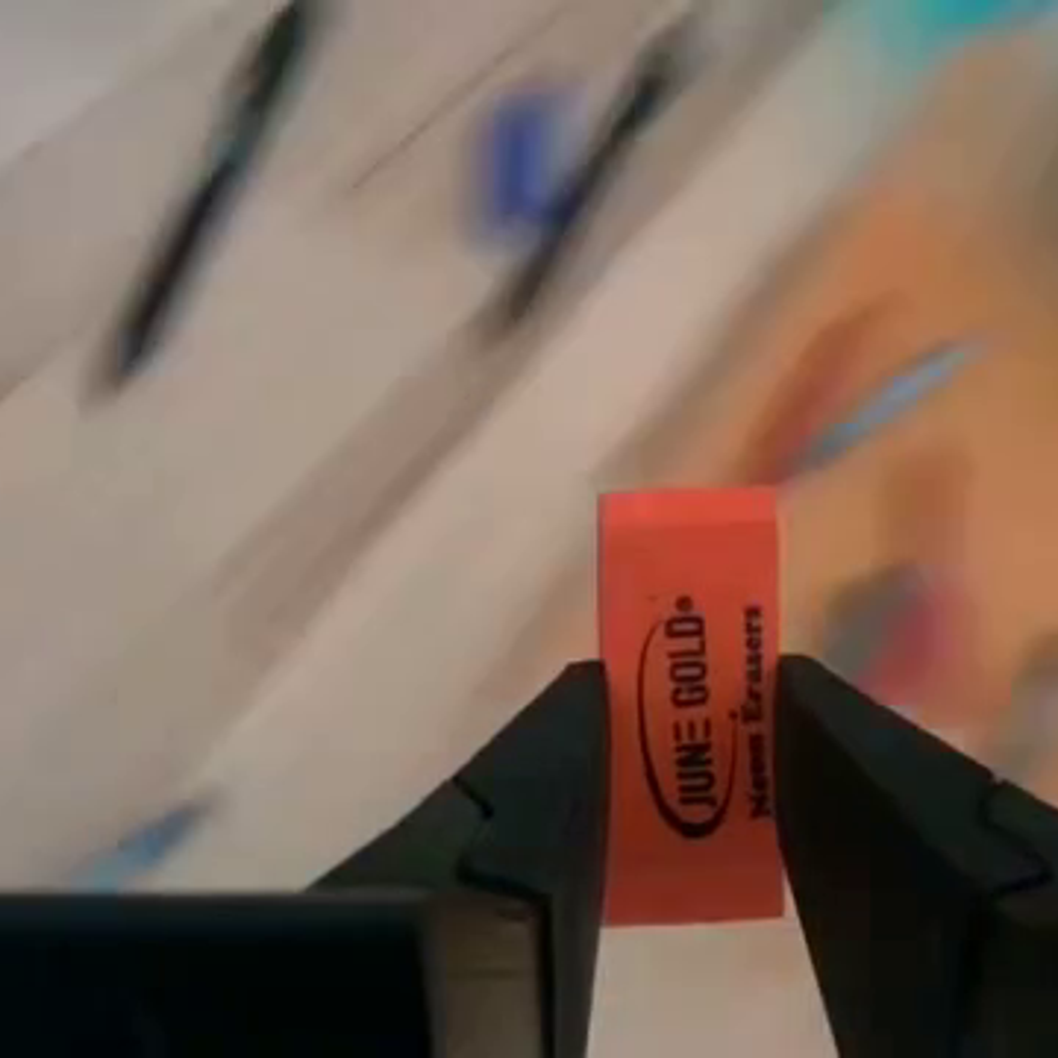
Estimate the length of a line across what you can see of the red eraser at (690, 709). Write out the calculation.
Real size ≈ 4.5 cm
Opposite edges: (688, 488), (692, 920)
Size in pixels = √((692 - 688)² + (920 - 488)²) = 432 px
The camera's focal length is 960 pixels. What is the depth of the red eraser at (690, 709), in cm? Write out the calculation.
Depth = focal length · real size / size in pixels = 960 · 4.5 / 432 = 10.0 cm
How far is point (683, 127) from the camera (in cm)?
31.6
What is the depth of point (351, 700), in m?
0.236
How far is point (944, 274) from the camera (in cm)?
33.1
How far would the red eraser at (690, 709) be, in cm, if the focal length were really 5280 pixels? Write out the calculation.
Depth = focal length · real size / size in pixels = 5280 · 4.5 / 432 = 55.0 cm
